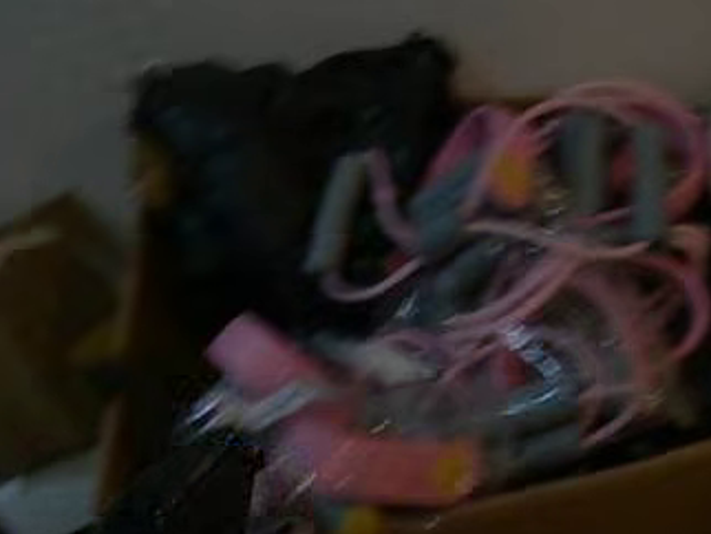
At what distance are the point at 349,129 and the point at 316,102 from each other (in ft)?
0.12

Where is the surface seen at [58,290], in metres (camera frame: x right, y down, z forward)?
(-0.294, 0.025, 0.947)

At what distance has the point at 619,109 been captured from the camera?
28.08 inches

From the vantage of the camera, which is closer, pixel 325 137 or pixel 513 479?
pixel 513 479

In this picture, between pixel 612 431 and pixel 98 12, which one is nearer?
pixel 612 431

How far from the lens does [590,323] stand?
64.5 centimetres

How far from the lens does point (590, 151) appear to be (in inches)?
27.67

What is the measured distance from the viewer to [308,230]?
0.76 metres

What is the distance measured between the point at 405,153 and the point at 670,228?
230mm

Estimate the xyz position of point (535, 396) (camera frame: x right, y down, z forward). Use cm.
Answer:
(12.7, 9.1, 62.4)

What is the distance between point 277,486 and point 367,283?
0.658 ft

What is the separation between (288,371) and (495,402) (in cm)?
15.1

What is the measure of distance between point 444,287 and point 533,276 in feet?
0.24

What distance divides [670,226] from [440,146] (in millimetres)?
225

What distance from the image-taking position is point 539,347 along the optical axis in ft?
2.11

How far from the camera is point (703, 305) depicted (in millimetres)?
658

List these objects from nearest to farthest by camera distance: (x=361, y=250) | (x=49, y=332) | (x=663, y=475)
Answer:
(x=663, y=475)
(x=361, y=250)
(x=49, y=332)

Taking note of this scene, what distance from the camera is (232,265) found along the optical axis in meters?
0.78

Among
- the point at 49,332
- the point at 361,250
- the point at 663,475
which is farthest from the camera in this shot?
the point at 49,332

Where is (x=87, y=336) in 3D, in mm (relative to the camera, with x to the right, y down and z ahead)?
(-273, 74, 965)

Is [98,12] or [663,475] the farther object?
[98,12]

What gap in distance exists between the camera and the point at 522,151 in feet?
2.23

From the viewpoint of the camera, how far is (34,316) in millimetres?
916
